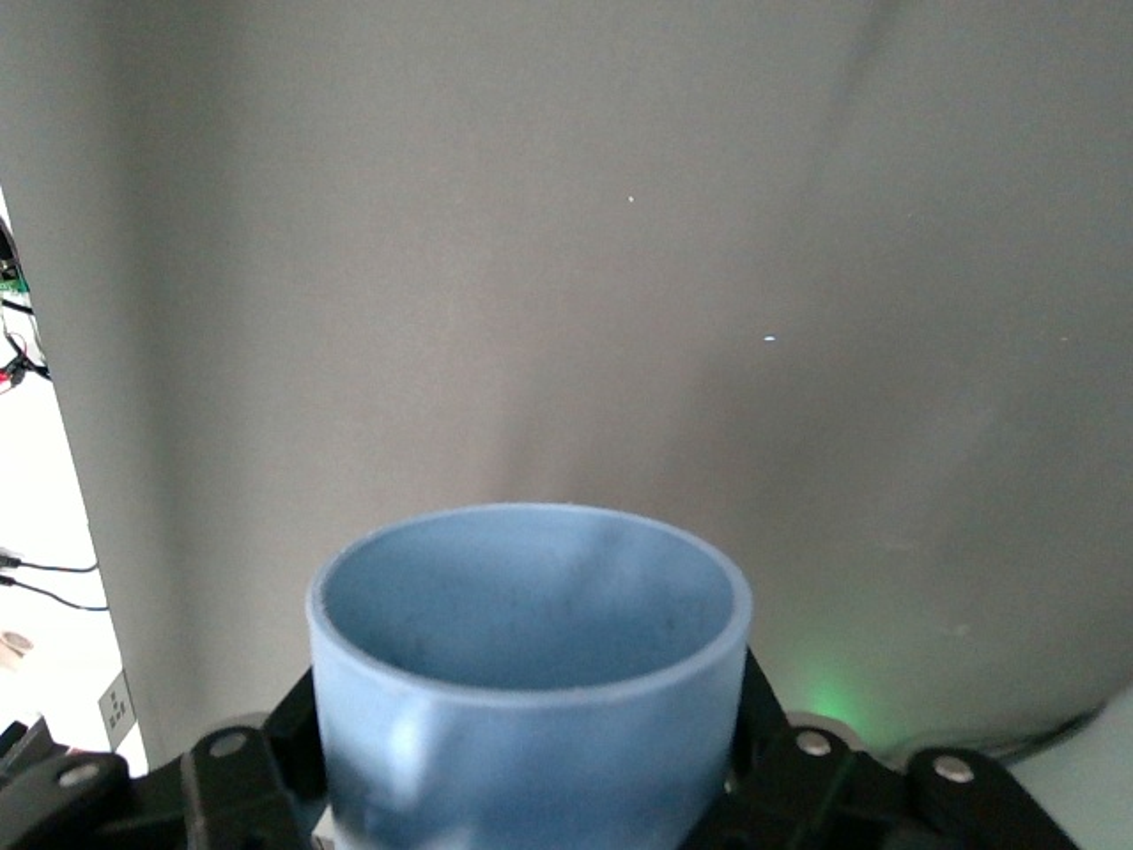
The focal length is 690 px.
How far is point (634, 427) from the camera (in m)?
0.626
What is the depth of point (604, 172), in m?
0.494
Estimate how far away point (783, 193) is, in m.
0.486
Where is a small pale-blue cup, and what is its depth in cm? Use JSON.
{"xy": [528, 664], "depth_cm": 15.8}
